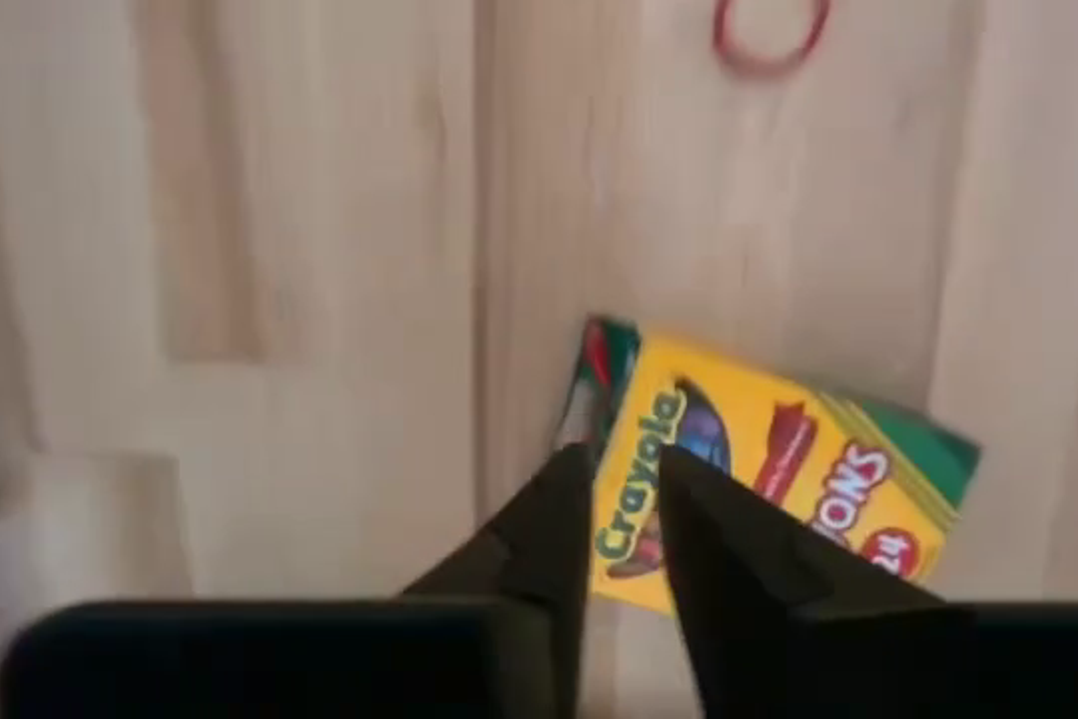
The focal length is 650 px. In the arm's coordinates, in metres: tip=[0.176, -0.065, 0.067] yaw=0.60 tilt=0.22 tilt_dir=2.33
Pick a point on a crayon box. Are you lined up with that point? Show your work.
Crayon box: at (773, 480)
Going straight down, the gripper lands at: (616, 409)
Error right in the image ≈ 0.041 m
Error up in the image ≈ -0.020 m
Image right, in the arm's axes = (cos(yaw), sin(yaw)) = (cos(0.60), sin(0.60)) = (0.825, 0.565)
Image up, in the arm's axes = (-sin(yaw), cos(yaw)) = (-0.565, 0.825)
Move = error right × image right + error up × image up = 0.041 × (0.825, 0.565) + (-0.020) × (-0.565, 0.825) = (0.045, 0.007) m
Target = tip + move = (0.176, -0.065) + (0.045, 0.007) = (0.221, -0.058) m
Distance to move = √(0.045² + 0.007²) = 0.046 m
Lined up (within 0.02 m)? 0.046 ≥ 0.02, so no
